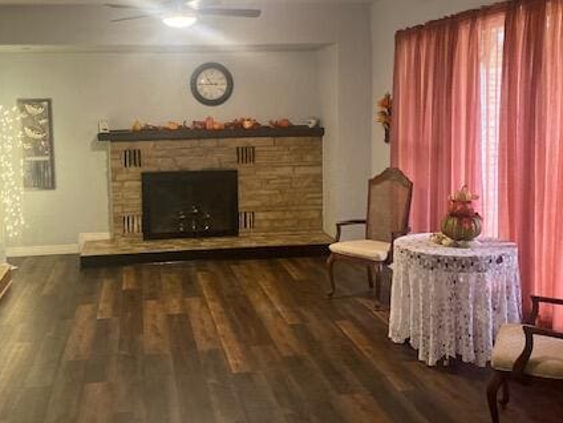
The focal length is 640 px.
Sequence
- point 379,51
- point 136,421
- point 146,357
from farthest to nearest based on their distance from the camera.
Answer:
1. point 379,51
2. point 146,357
3. point 136,421

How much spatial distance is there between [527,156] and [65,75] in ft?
15.9

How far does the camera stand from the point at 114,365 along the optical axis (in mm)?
3986

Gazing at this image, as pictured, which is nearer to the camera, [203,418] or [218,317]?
[203,418]

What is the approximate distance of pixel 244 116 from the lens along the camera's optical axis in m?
7.28

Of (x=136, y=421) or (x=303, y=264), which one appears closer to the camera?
(x=136, y=421)

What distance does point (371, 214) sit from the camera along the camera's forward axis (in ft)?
19.2

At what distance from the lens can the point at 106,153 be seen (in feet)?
22.9

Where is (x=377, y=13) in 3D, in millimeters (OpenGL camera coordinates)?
(957, 1967, -6409)

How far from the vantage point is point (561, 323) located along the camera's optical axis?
387 centimetres

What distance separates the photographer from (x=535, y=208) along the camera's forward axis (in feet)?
13.0

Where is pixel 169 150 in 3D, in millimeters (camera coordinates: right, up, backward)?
(-1220, 656, -6895)

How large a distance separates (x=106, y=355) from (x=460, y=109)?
3.03 meters

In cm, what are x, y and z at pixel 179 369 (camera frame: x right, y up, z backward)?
(-62, -95, -394)

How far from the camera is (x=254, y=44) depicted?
652cm

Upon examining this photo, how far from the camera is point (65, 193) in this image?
6985 millimetres

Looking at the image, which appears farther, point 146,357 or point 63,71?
point 63,71

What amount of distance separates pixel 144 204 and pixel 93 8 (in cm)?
211

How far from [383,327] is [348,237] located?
215 centimetres

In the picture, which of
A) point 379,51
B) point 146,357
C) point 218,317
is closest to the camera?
point 146,357

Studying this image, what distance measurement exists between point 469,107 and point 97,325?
3118 mm

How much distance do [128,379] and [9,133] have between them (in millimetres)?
3935

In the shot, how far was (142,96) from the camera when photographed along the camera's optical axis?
7.00 meters
